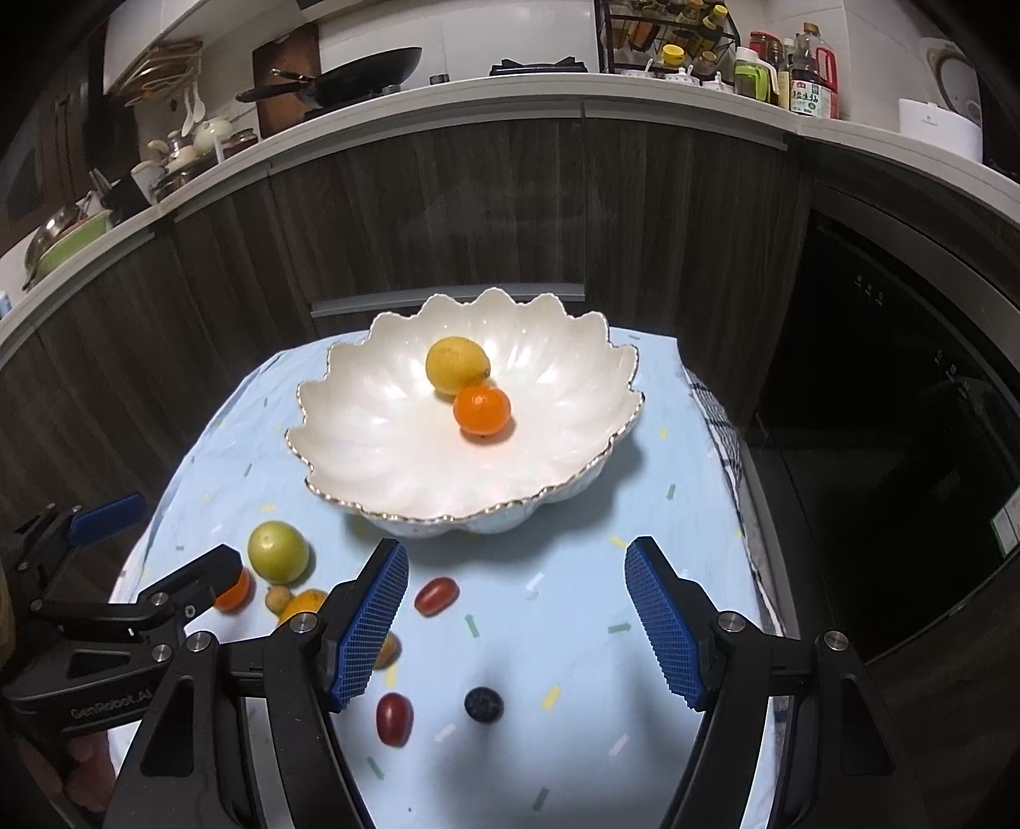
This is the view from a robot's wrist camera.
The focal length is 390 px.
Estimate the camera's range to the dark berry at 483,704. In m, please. Approximately 0.18m
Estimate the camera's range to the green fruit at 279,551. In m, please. Approximately 0.23m
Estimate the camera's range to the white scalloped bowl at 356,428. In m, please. Approximately 0.34m
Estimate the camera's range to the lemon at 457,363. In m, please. Approximately 0.34m
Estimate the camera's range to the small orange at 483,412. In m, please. Approximately 0.31m
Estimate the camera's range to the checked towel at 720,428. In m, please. Approximately 0.33m
